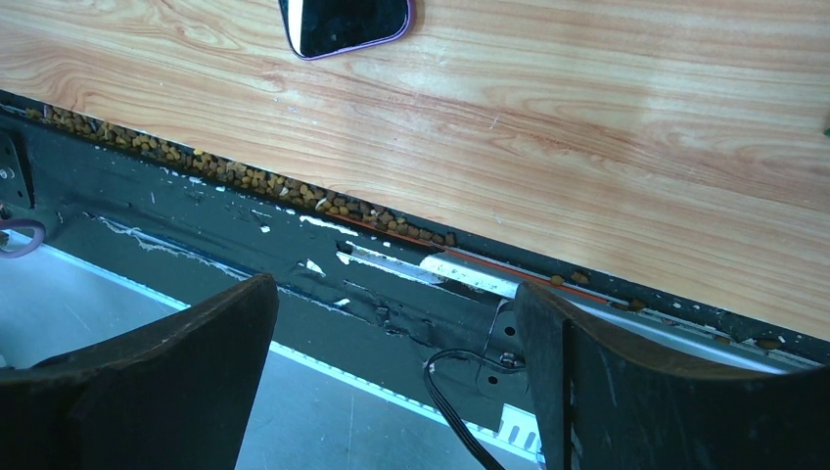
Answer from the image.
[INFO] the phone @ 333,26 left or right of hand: left
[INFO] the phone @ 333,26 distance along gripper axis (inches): 5.2
